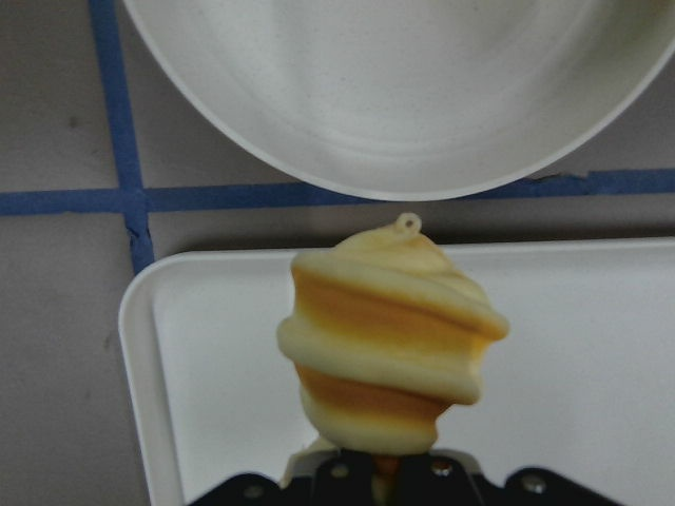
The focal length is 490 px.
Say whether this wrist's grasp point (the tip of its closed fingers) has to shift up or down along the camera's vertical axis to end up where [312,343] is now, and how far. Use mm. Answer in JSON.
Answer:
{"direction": "up", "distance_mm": 35}

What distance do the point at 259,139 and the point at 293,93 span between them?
0.026 meters

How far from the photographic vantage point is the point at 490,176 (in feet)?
0.567

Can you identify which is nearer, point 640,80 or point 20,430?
point 640,80

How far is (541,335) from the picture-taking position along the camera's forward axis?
219 millimetres

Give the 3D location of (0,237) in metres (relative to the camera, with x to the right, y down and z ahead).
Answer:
(-0.147, -0.007, 0.211)

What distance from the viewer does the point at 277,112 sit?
18.5cm

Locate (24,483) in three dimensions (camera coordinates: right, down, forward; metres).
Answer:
(-0.160, 0.117, 0.247)

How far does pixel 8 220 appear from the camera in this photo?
209mm

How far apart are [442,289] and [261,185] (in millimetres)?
103

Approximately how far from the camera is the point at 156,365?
0.224 meters

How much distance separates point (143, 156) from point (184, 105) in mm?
27

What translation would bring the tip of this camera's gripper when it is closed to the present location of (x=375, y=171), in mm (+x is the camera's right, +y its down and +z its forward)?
(2, -88, 24)

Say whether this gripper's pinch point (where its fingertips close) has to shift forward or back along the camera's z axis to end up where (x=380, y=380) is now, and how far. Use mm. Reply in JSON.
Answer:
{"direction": "back", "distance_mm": 37}

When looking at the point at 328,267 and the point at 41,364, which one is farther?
the point at 41,364

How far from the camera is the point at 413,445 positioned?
12.5cm

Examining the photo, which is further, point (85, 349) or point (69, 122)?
point (85, 349)

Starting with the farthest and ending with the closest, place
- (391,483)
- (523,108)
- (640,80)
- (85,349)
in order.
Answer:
(85,349), (523,108), (640,80), (391,483)

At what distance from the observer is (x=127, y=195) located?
0.205 metres

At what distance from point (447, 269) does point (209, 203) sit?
11.2 cm

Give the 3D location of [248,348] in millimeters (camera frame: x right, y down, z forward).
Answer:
(-41, 43, 223)

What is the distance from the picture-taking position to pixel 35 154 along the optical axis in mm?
201

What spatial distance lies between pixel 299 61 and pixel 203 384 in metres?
0.148

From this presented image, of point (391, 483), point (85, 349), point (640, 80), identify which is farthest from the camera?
point (85, 349)

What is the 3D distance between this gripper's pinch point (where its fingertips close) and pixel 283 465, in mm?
100

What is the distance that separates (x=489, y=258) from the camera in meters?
0.209

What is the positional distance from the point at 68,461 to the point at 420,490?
21.2cm
